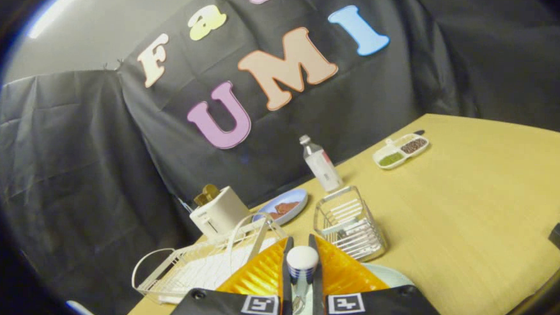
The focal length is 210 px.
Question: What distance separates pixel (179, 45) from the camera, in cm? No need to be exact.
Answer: 90cm

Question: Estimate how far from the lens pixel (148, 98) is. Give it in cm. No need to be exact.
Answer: 100cm

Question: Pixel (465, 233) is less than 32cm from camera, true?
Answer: Yep

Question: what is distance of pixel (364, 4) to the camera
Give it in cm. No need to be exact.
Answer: 66cm

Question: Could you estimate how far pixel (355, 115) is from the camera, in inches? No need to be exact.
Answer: 33in

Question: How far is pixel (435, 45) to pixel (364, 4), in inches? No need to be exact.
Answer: 16in

